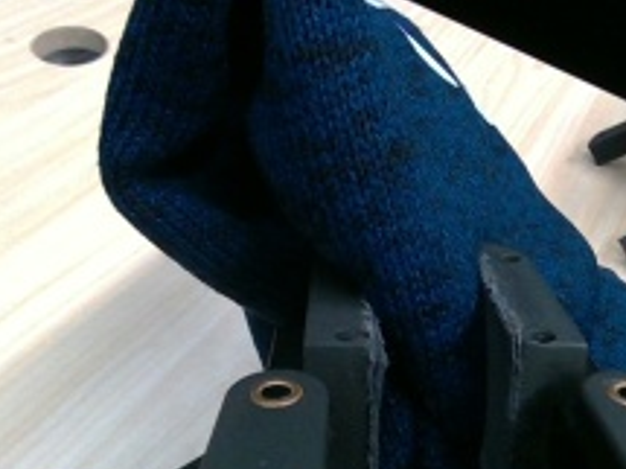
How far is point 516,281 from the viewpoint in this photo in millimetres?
90

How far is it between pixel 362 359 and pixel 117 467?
8.82 inches

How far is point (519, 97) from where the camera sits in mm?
488

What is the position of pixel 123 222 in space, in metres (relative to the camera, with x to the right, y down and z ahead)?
(-0.103, -0.006, 0.357)

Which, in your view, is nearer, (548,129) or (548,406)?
(548,406)

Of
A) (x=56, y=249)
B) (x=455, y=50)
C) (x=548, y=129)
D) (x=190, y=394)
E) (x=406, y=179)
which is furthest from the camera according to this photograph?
(x=455, y=50)

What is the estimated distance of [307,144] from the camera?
87mm

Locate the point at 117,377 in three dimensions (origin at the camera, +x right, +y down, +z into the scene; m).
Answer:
(-0.089, 0.066, 0.295)

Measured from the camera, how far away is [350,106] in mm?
86

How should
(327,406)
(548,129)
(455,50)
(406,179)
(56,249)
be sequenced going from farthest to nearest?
1. (455,50)
2. (548,129)
3. (56,249)
4. (406,179)
5. (327,406)

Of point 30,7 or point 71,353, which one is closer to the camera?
point 71,353

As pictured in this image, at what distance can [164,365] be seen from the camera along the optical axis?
0.301 meters

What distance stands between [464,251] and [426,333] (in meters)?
0.014

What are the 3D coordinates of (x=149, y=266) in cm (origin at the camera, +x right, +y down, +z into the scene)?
(-8.5, 1.7, 33.9)

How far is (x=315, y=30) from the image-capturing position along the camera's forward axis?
85 mm

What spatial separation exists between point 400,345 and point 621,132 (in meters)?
0.400

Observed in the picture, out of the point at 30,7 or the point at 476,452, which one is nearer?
the point at 476,452

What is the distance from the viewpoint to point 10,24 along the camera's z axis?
46.9cm

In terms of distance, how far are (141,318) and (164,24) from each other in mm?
244

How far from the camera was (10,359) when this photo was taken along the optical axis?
29.5cm

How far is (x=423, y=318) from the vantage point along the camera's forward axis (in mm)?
89

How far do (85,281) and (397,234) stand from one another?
0.272 m
